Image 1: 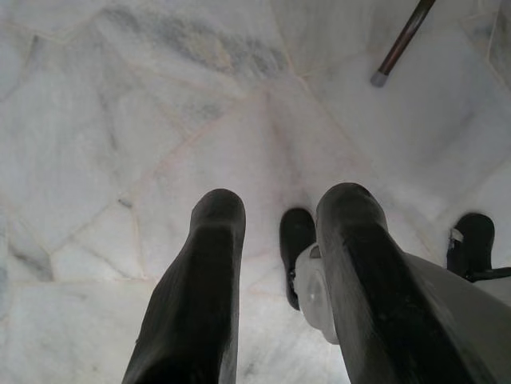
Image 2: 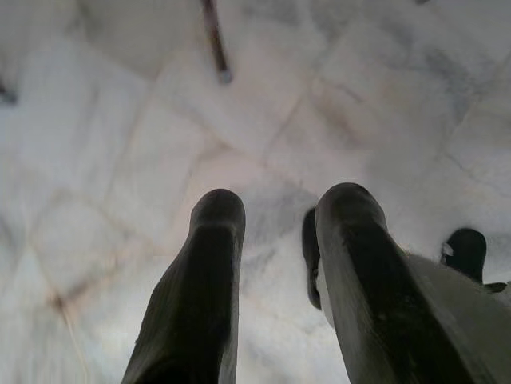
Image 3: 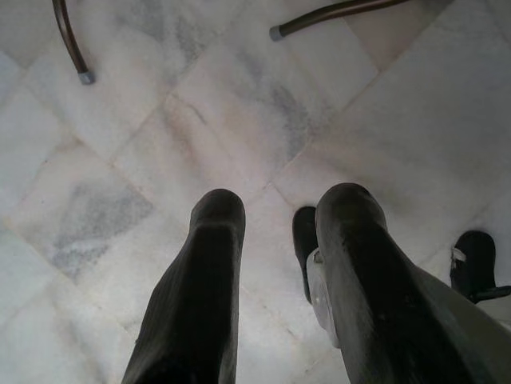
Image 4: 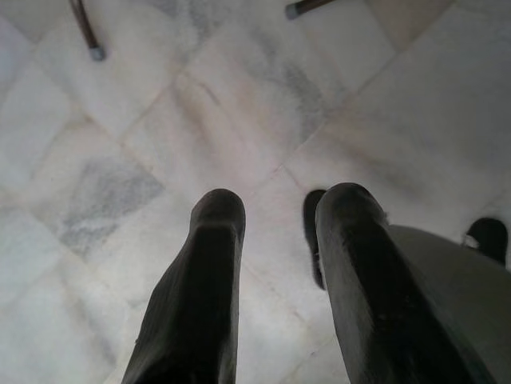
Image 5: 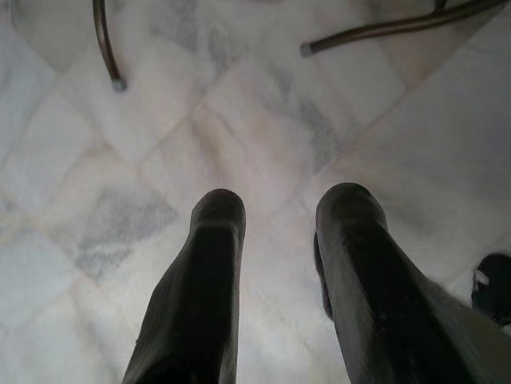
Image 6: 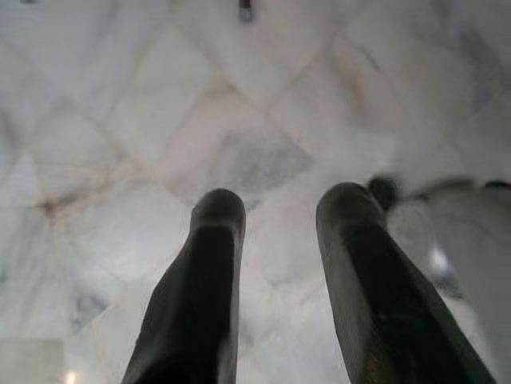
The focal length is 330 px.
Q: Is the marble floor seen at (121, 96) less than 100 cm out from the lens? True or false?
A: True
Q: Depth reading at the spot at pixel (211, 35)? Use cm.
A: 58.3 cm
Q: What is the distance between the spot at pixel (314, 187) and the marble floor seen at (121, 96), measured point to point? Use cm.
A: 40.4 cm
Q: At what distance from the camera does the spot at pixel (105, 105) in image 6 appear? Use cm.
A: 62.9 cm
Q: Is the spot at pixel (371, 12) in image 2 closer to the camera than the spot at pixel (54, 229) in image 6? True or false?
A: True
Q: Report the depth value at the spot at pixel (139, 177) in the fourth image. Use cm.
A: 62.2 cm
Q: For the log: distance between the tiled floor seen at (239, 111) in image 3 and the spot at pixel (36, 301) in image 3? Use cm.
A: 55.2 cm
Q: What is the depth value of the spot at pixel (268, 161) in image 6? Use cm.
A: 59.2 cm
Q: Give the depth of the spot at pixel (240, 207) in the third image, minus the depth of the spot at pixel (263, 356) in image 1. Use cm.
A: -50.7 cm
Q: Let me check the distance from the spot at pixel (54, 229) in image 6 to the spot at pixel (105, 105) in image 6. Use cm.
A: 27.5 cm
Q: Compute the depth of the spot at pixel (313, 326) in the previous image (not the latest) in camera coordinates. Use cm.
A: 60.7 cm
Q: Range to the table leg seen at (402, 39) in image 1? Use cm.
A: 51.3 cm
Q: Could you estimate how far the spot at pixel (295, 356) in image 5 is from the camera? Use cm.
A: 61.2 cm
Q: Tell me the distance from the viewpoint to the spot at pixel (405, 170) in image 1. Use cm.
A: 58.6 cm
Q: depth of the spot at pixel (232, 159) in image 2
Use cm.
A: 59.8 cm
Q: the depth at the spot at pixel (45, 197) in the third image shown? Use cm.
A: 64.4 cm
